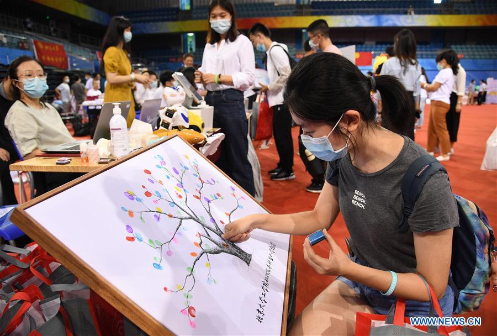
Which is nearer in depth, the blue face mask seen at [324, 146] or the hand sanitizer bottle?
The blue face mask
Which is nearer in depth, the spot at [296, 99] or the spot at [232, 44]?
The spot at [296, 99]
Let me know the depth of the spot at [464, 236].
4.2 feet
